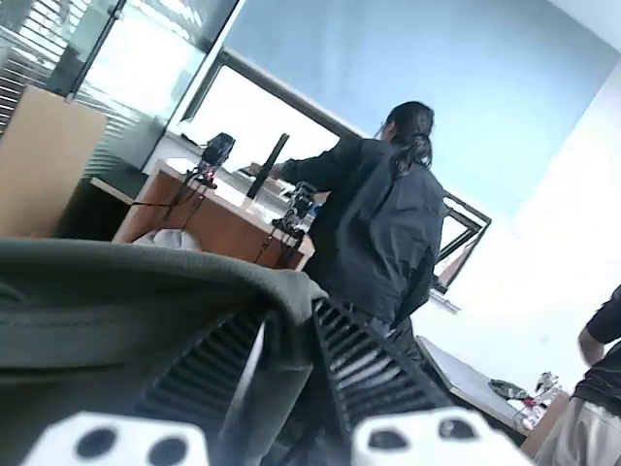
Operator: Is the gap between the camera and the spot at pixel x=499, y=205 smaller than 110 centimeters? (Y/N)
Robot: N.
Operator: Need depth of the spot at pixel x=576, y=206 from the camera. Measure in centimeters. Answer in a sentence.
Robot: The range from the camera to the spot at pixel x=576, y=206 is 255.0 centimeters.
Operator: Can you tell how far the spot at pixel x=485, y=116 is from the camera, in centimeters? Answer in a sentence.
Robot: From the viewpoint of this photo, the spot at pixel x=485, y=116 is 247.5 centimeters away.
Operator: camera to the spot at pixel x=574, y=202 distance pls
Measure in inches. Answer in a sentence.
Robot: The camera sees the spot at pixel x=574, y=202 at a depth of 100.3 inches.
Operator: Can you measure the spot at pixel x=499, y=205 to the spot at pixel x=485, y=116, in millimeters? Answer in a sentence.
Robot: In the real scene, the spot at pixel x=499, y=205 and the spot at pixel x=485, y=116 are separated by 510 millimeters, point to point.
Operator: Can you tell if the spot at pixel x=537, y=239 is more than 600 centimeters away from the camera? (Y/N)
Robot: N.
